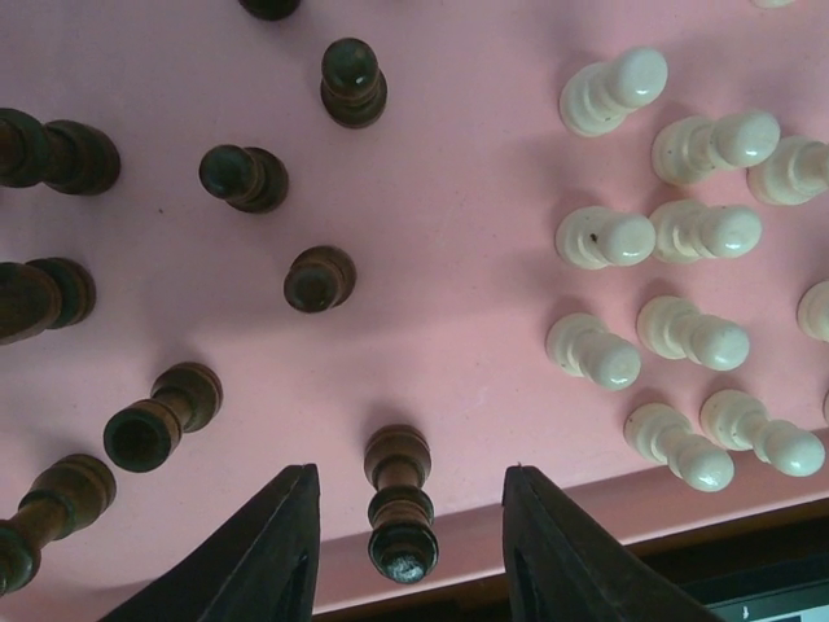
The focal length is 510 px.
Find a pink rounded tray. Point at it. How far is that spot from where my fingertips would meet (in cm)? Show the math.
Where the fingertips would meet: at (413, 496), depth ≈ 9.5 cm
Pink rounded tray: at (441, 337), depth ≈ 13.2 cm
Forward = object depth − fingertip depth = 13.2 − 9.5 = 3.7 cm
Right of the fingertips ≈ 0.7 cm
Down from the fingertips ≈ -2.8 cm
Distance = √(forward² + right² + down²) = √(3.7² + 0.7² + (-2.8)²) = 4.7 cm
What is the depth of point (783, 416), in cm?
14.2
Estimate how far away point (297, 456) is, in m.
0.136
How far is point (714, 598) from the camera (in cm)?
13.5
